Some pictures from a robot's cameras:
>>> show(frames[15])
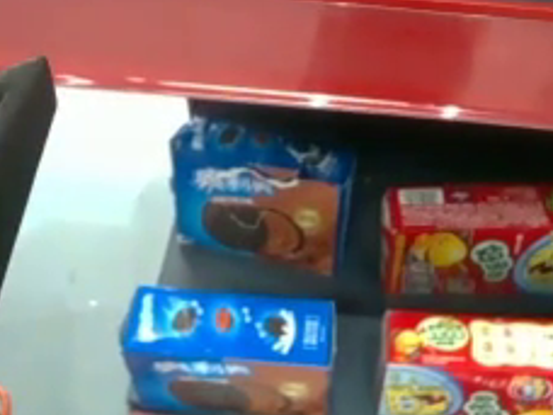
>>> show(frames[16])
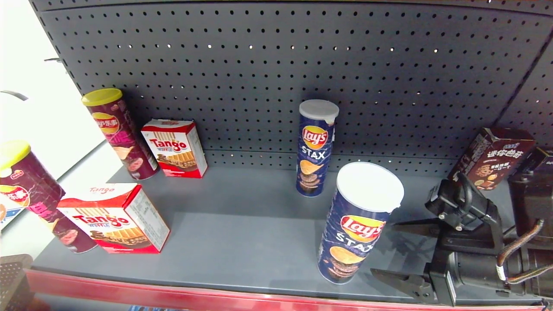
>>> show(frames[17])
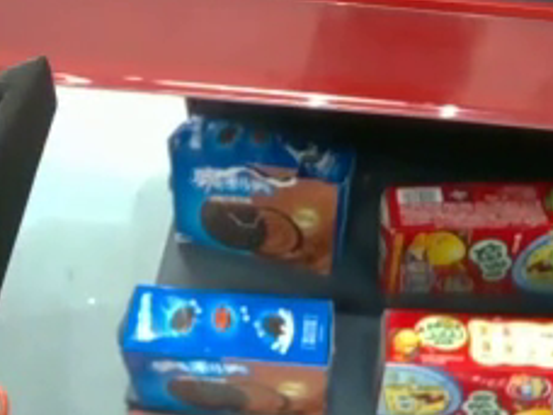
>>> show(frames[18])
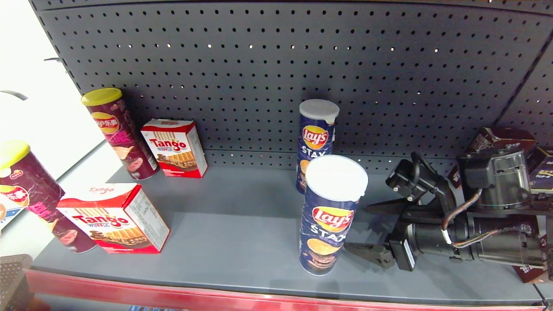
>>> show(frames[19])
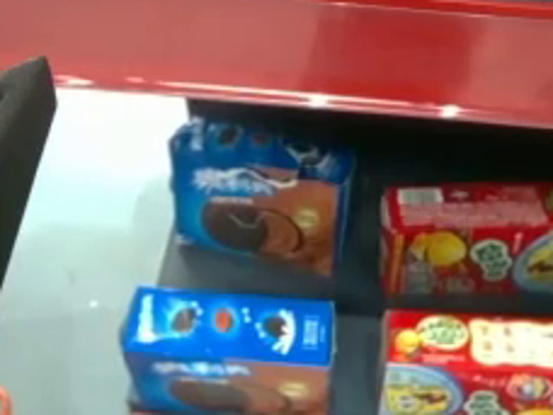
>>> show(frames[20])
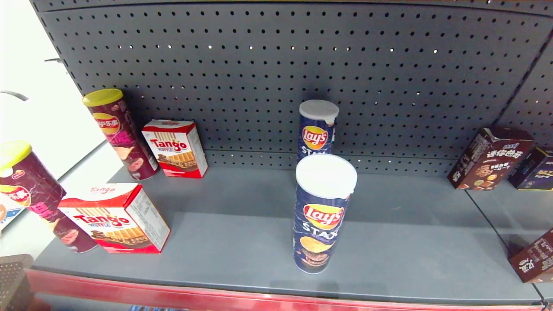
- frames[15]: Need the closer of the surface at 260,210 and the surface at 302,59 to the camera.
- The surface at 302,59.
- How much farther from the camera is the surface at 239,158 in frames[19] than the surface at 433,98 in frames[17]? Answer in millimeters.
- 347 mm.
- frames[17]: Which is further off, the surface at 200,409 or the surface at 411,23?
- The surface at 200,409.
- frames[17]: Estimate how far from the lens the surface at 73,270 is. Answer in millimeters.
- 1259 mm.
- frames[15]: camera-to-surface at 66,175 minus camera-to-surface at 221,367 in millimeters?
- 835 mm.
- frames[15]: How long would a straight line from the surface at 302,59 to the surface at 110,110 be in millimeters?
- 1214 mm.
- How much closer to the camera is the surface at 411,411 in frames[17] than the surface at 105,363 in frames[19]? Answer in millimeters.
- 620 mm.
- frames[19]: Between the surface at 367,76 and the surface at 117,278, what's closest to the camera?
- The surface at 367,76.
